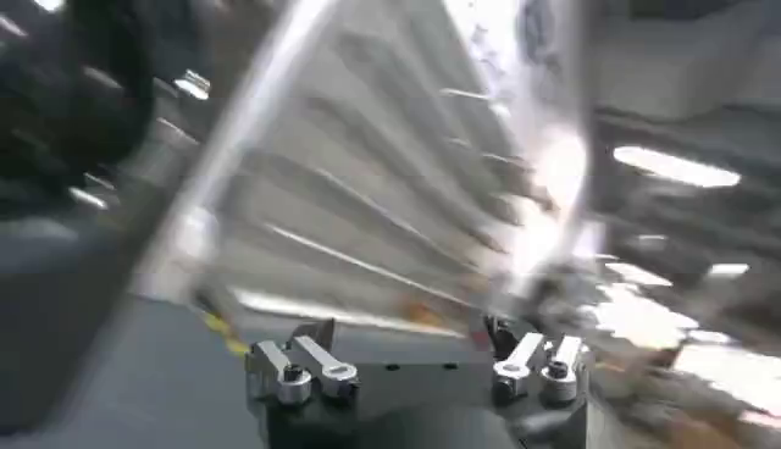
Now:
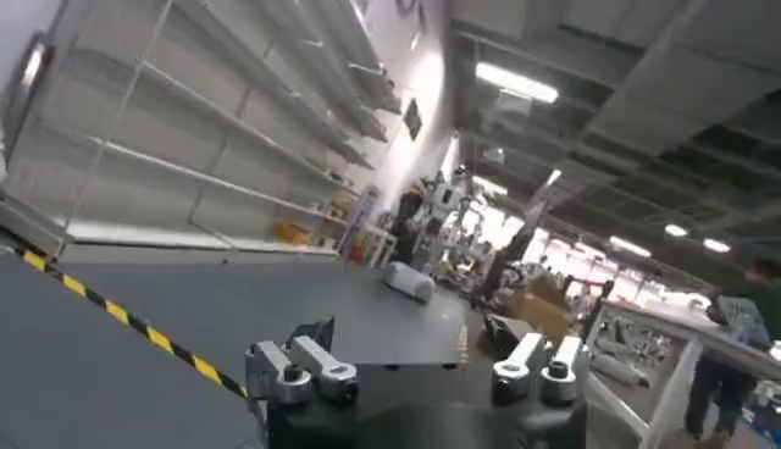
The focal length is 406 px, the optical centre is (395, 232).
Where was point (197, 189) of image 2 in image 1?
[340, 269]
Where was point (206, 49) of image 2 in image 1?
[362, 150]
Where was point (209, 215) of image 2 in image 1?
[347, 292]
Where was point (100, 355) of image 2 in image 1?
[248, 423]
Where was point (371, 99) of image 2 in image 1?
[507, 187]
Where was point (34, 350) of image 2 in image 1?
[204, 410]
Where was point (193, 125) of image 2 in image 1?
[344, 212]
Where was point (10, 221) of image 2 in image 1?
[202, 289]
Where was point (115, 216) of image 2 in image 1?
[273, 289]
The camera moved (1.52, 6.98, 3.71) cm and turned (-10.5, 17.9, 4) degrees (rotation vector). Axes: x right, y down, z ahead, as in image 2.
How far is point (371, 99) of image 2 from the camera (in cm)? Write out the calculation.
Match in image 1: (507, 187)
Lens distortion: small
Without the rotation = (507, 187) rotated by (10.5, -17.9, -4) degrees = (373, 108)
Shift in y = 108 - 99 = 9 px, too small to triangulate
Depth by eye ~ 383.0 cm
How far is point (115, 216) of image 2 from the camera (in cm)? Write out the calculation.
Match in image 1: (273, 289)
Lens distortion: small
Without the rotation = (273, 289) rotated by (10.5, -17.9, -4) degrees = (120, 231)
Shift in y = 231 - 216 = 15 px
Pixels from centre = 231 - 232 = -1 px
Depth = (focal length * move down - pixels from centre * move ahead) / shift = (406 * 6.98 - (-1) * 3.71) / 15 = (2833.88 - (-3.71)) / 15 = 2837.59 / 15 = 189.2 cm
